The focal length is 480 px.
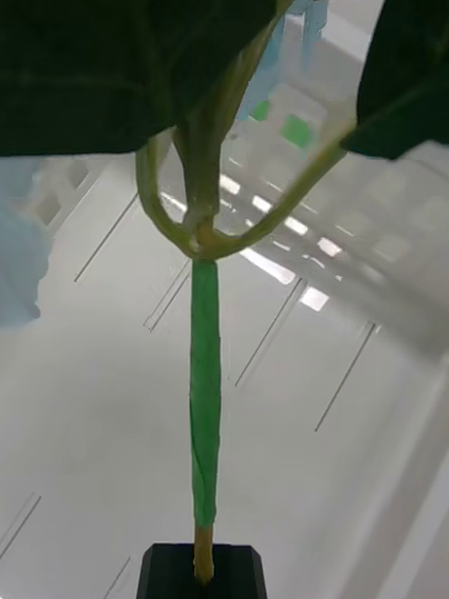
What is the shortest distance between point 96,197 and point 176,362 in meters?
0.107

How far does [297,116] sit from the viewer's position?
22.3 cm

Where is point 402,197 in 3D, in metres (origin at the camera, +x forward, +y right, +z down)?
(0.231, 0.083, -0.048)

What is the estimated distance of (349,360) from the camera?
276mm

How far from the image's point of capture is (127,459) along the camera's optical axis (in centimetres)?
25.1

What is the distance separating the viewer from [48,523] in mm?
240

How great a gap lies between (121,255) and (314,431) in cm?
14.6

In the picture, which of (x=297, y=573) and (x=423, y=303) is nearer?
(x=297, y=573)

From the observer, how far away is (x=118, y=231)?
277 millimetres

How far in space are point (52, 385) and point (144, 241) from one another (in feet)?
0.311

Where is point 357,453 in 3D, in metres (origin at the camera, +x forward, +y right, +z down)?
(0.265, 0.073, 0.085)

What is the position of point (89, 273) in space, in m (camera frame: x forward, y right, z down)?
(0.270, -0.076, -0.014)

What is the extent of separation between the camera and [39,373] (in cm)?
25.5

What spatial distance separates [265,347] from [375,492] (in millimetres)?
99

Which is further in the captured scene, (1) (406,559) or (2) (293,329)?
(2) (293,329)

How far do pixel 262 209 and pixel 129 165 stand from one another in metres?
0.083

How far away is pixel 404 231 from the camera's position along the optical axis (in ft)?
0.818

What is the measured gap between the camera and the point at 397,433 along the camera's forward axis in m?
0.269

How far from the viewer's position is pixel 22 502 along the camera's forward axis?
24.0 cm

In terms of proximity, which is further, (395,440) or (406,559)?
(395,440)

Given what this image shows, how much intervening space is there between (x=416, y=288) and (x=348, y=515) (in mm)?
132
